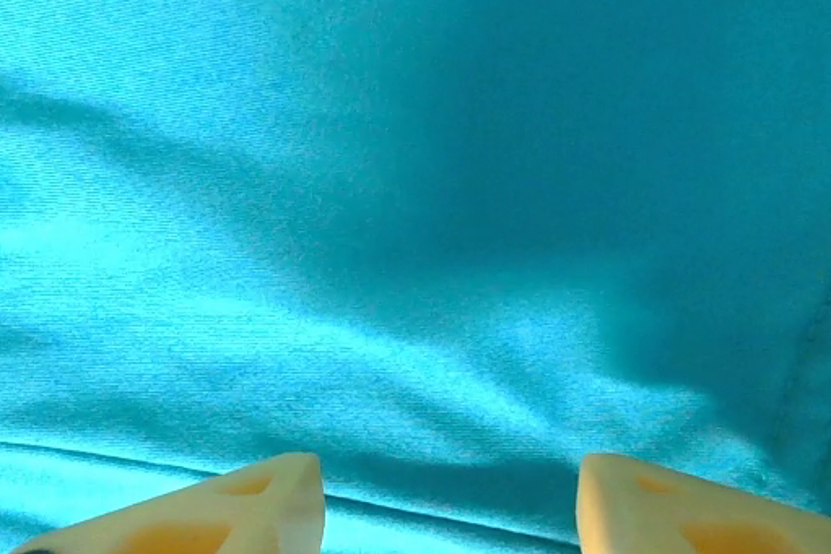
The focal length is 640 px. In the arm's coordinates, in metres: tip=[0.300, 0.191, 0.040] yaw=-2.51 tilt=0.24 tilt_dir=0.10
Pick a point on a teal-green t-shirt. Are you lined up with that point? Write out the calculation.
Teal-green t-shirt: pixel (438, 177)
Where the gripper would land: (478, 384)
Error right in the picture ≈ -0.007 m
Error up in the picture ≈ 0.040 m
Picture right, in the arm's axes = (cos(yaw), sin(yaw)) = (cos(-2.51), sin(-2.51)) = (-0.807, -0.590)
Picture up, in the arm's axes = (-sin(yaw), cos(yaw)) = (0.590, -0.807)
Move = error right × picture right + error up × picture up = -0.007 × (-0.807, -0.590) + 0.040 × (0.590, -0.807) = (0.029, -0.028) m
Target = tip + move = (0.300, 0.191) + (0.029, -0.028) = (0.329, 0.163) m
Length of the move = √(0.029² + (-0.028)²) = 0.040 m
Lined up (within 0.02 m)? 0.040 ≥ 0.02, so no
